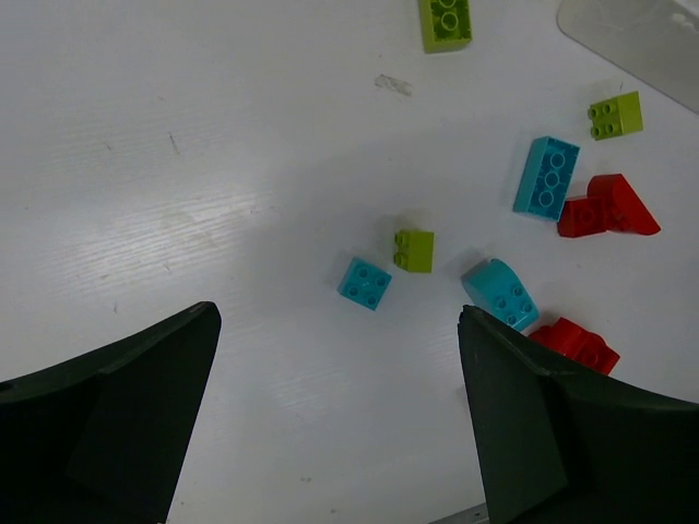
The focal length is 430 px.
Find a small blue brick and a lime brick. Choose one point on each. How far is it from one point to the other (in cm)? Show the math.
Small blue brick: pixel (547, 177), depth ≈ 35.3 cm
Lime brick: pixel (416, 245), depth ≈ 32.5 cm
Difference in the image plane ≈ 12.7 cm
Depth difference = 35.3 - 32.5 = 2.8 cm
Distance = √(difference in the image plane² + depth difference²) = √(12.7² + 2.8²) = 13.0 cm
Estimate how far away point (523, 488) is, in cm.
8.8
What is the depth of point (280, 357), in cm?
35.0
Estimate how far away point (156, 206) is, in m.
0.32
